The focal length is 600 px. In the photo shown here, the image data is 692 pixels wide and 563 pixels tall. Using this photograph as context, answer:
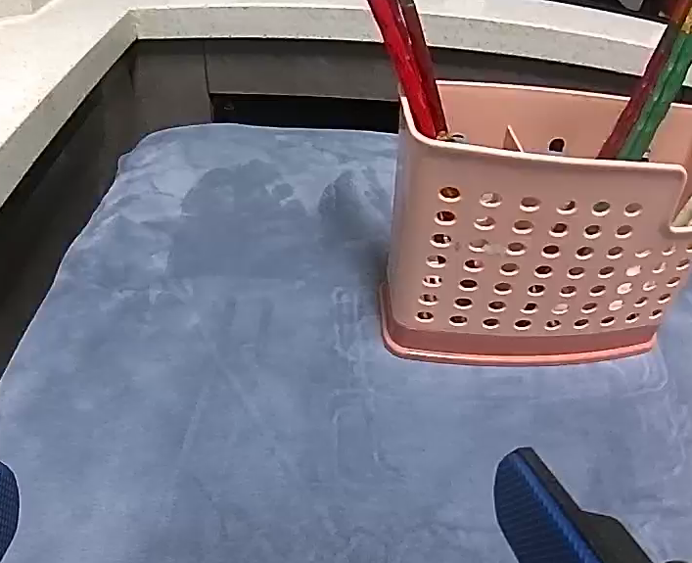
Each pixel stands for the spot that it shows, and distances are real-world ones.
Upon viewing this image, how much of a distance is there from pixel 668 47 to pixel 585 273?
13.0 centimetres

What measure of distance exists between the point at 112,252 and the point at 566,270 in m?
0.296

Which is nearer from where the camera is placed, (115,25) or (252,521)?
(252,521)

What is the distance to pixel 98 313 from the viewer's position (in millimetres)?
362

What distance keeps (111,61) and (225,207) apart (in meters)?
0.273

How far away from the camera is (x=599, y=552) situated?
7.6cm

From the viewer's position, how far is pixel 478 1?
64.4cm

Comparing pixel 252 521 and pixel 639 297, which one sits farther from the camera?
pixel 639 297

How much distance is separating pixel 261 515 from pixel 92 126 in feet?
1.467

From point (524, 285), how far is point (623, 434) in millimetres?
112

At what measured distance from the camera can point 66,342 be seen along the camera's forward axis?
343mm

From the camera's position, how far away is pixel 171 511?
0.907 ft

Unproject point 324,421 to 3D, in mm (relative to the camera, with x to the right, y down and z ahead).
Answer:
(-11, 75, 320)

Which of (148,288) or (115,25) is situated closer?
(148,288)

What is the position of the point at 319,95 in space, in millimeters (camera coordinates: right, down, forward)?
(-28, -221, 694)

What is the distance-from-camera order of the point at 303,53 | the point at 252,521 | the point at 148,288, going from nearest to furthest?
the point at 252,521 < the point at 148,288 < the point at 303,53

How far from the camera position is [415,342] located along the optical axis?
0.347 m

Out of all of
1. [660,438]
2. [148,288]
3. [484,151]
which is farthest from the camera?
[148,288]

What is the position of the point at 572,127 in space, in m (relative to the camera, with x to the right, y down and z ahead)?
(0.127, -0.083, 0.309)

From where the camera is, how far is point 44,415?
30.6cm

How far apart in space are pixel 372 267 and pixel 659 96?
0.214 meters

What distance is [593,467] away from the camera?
11.99 inches

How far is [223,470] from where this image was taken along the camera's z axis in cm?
29.5
